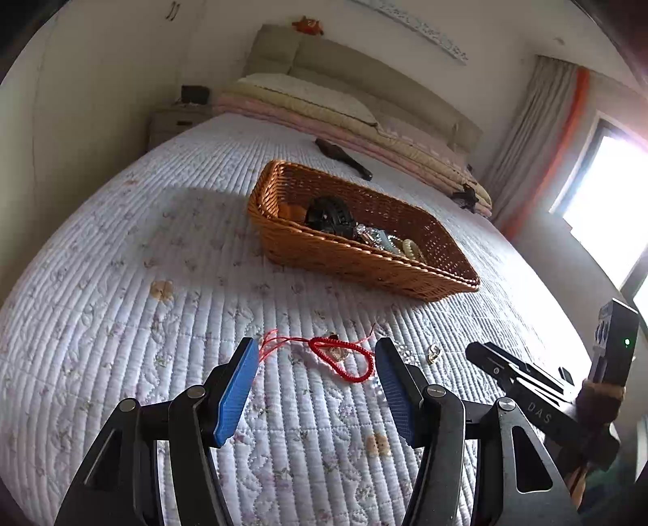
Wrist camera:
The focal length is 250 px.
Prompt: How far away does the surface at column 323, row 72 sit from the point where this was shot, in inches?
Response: 47.9 in

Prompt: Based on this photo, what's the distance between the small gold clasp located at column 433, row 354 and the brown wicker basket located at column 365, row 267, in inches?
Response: 4.7 in

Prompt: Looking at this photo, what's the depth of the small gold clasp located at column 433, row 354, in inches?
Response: 9.4 in

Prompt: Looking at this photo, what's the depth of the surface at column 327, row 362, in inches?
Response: 7.4 in

